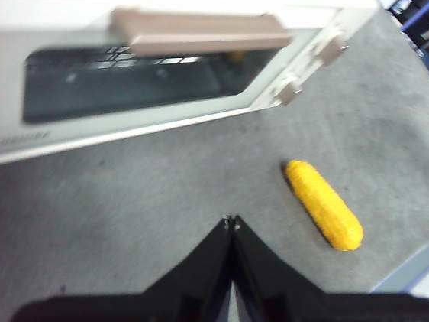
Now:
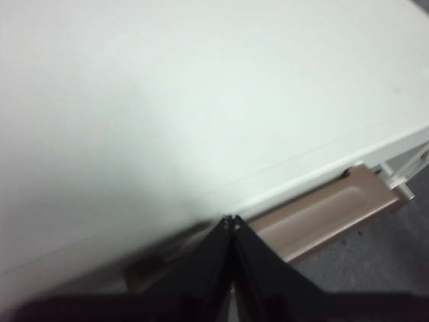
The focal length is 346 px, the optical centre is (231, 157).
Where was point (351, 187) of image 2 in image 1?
[265, 21]
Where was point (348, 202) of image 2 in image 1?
[262, 27]
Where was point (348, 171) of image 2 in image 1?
[264, 13]
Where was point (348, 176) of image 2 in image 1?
[264, 16]
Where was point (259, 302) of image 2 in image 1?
on the gripper
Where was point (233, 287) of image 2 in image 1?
on the gripper
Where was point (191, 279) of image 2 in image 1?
on the gripper
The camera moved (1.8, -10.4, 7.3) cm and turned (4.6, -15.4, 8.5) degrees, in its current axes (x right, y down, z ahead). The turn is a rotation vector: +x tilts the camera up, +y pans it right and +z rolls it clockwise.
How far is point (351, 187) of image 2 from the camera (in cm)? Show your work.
Same point in image 1: (265, 21)
Lens distortion: small
With the camera's turn undone = (265, 21) rotated by (-4.6, 15.4, -8.5) degrees = (341, 35)
Parallax in y = 35 - 187 = -152 px
Pixels from centre = 35 - 157 = -122 px
Depth = (focal length * move down - pixels from centre * move ahead) / parallax = (346 * (-10.4) - (-122) * 7.3) / (-152) = (-3598.4 - (-890.6)) / (-152) = -2707.8 / (-152) = 17.8 cm
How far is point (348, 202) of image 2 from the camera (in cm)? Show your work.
Same point in image 1: (262, 27)
Lens distortion: small
With the camera's turn undone = (262, 27) rotated by (-4.6, 15.4, -8.5) degrees = (339, 42)
Parallax in y = 42 - 202 = -160 px
Pixels from centre = 42 - 157 = -115 px
Depth = (focal length * move down - pixels from centre * move ahead) / parallax = (346 * (-10.4) - (-115) * 7.3) / (-160) = (-3598.4 - (-839.5)) / (-160) = -2758.9 / (-160) = 17.2 cm
